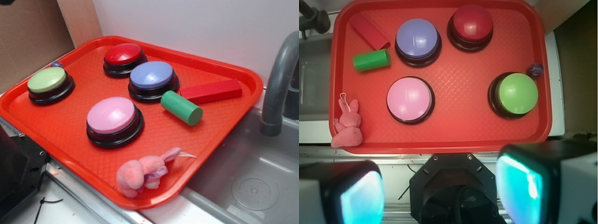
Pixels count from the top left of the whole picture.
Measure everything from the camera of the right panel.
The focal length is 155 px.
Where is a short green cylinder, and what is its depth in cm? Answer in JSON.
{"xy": [371, 60], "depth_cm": 25.8}
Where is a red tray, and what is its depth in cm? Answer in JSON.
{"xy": [453, 135], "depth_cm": 28.0}
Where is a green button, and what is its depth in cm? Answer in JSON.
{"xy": [515, 94], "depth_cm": 24.9}
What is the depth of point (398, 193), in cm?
27.2
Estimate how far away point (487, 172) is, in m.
0.254
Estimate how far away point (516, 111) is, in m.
0.252
